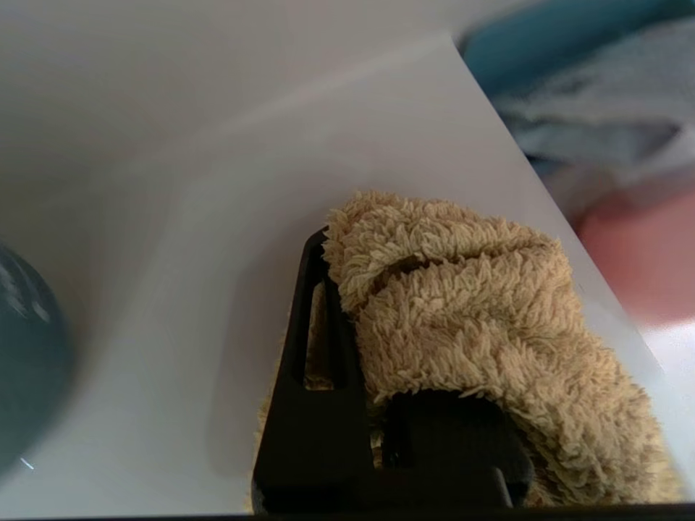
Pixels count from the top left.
At what distance from the camera does point (259, 114) appear?
(a) 26.5cm
(b) 8.3cm
(c) 4.6cm
(d) 14.8cm
-> d
At what distance from the camera does point (56, 281) appear?
(a) 13.4cm
(b) 7.0cm
-> a
At what distance from the camera does point (560, 92) appear?
(a) 24.1cm
(b) 17.0cm
-> b
At what distance from the camera does point (282, 141) appear?
(a) 9.9cm
(b) 15.0cm
-> b
